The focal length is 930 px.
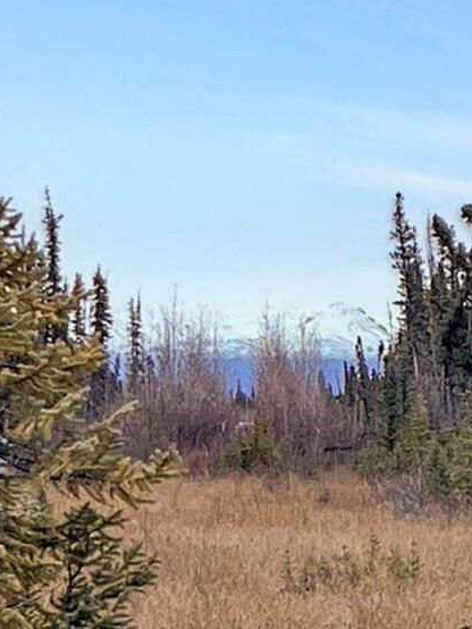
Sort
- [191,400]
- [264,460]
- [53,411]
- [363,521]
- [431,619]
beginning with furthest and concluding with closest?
[191,400] > [264,460] > [363,521] > [431,619] > [53,411]

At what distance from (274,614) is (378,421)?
24.8m

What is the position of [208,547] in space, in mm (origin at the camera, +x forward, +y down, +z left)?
(12832, 3288, 405)

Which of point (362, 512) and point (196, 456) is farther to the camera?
point (196, 456)

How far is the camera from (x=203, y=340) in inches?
1652

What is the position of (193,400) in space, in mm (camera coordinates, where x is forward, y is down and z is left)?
(34770, 3234, 1583)

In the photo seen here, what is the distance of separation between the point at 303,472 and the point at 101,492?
25274 millimetres

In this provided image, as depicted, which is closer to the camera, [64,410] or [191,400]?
[64,410]

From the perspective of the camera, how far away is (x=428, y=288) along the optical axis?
1740 inches

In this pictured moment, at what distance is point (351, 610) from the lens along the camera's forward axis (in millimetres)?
8156

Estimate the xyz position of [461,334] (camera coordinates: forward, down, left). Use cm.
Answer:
(3401, 73, -834)

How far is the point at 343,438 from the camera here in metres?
33.4

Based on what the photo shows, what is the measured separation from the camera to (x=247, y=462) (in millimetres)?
26895

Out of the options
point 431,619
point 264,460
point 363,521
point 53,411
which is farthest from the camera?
point 264,460

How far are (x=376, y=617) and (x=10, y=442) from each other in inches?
240

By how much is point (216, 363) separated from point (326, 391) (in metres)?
5.07

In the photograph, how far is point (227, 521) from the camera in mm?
16800

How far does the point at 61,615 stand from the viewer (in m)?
2.50

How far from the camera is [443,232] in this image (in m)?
41.4

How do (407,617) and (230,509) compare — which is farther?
(230,509)

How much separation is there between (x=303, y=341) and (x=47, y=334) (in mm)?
39396

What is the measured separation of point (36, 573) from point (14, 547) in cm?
10

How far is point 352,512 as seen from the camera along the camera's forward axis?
18376 millimetres
